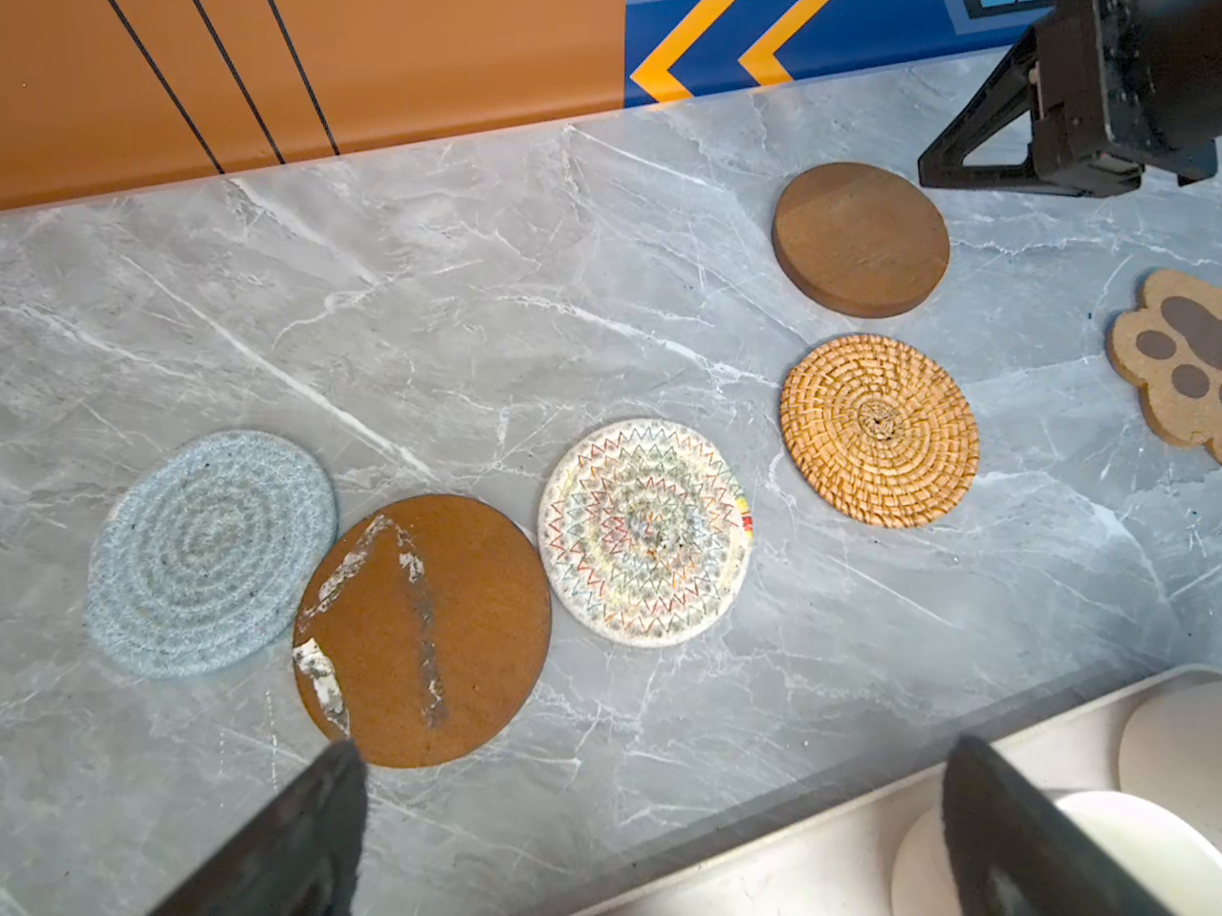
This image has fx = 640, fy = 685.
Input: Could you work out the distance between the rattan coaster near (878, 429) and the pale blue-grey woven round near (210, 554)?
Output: 0.331 metres
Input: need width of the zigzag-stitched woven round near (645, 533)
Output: 0.102 metres
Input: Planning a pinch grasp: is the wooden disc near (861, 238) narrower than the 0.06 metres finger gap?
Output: No
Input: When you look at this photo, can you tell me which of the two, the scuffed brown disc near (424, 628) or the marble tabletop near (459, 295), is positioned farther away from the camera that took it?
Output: The marble tabletop
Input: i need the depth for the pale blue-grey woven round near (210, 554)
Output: 0.295 metres
